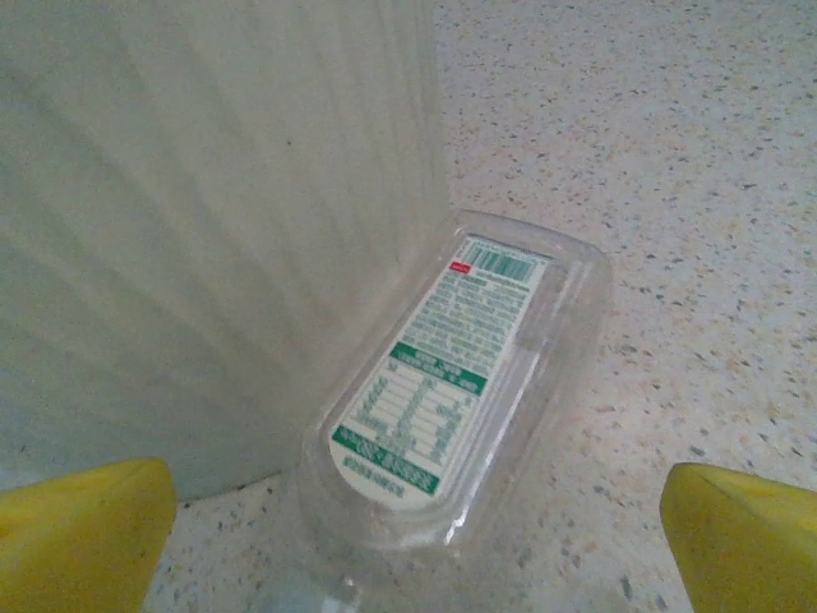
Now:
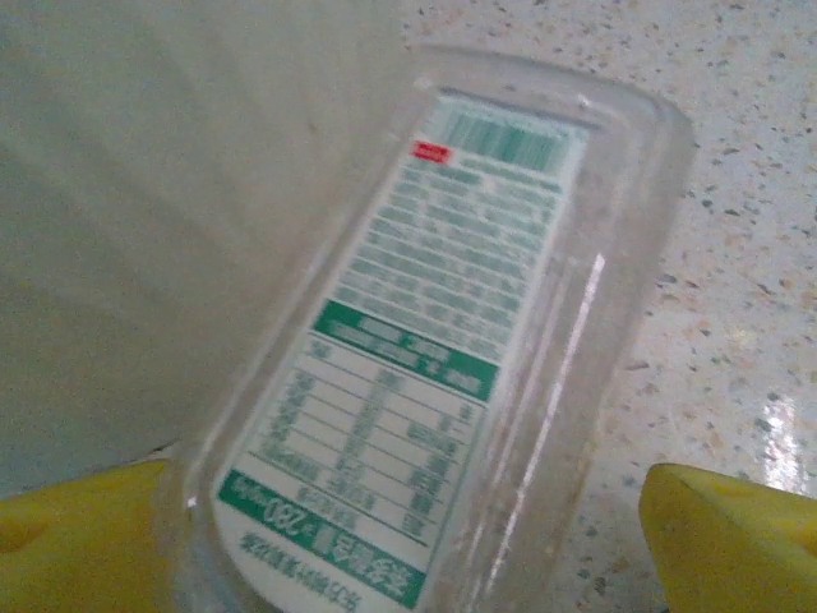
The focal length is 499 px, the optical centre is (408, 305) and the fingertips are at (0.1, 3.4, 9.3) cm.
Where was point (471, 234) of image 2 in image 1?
[478, 311]
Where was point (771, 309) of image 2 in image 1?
[704, 371]
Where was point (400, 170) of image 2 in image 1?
[442, 276]
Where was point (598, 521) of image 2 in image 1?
[575, 516]
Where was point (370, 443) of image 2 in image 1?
[416, 414]
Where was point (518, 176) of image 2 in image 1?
[507, 282]
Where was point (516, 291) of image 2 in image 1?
[500, 341]
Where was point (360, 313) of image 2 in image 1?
[415, 349]
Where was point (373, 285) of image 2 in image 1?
[423, 335]
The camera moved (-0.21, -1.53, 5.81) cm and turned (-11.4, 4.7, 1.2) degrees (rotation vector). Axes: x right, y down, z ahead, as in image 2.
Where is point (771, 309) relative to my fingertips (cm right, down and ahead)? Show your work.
Same point in image 1: (704, 371)
Lens distortion: small
Without the rotation = (704, 371) rotated by (11.4, -4.7, -1.2) degrees = (650, 265)
Disparity in x = 650 - 771 = -121 px
Pixels from centre = 650 - 408 = 242 px
Depth = (focal length * move right - pixels from centre * move ahead) / disparity = (499 * (-0.21) - 242 * 5.81) / (-121) = (-104.79 - 1406.02) / (-121) = -1510.81 / (-121) = 12.5 cm
Right of the camera = (x - centre x) * depth / focal length = (771 - 408) * 12.5 / 499 = 9.1 cm
Down from the camera = (y - centre y) * depth / focal length = (309 - 305) * 12.5 / 499 = 0.1 cm
From the fingertips = (right, down, depth) - fingertips = (9.1, 0.1, 12.5) - (0.1, 3.4, 9.3) = (9.0, -3.3, 3.2) cm
Would closing now pinch that exact spot? no
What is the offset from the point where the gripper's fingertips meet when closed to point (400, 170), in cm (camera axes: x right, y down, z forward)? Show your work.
Same point in image 1: (442, 276)
Lens distortion: small
Without the rotation = (442, 276) rotated by (11.4, -4.7, -1.2) degrees = (400, 174)
Disparity in y = 174 - 170 = 4 px, too small to triangulate
Estimated depth: about 15.4 cm
Right of the camera = (x - centre x) * depth / focal length = (400 - 408) * 15.4 / 499 = -0.2 cm
Down from the camera = (y - centre y) * depth / focal length = (170 - 305) * 15.4 / 499 = -4.2 cm
From the fingertips = (right, down, depth) - fingertips = (-0.2, -4.2, 15.4) - (0.1, 3.4, 9.3) = (-0.3, -7.6, 6.1) cm
Would closing now pinch that exact spot? no
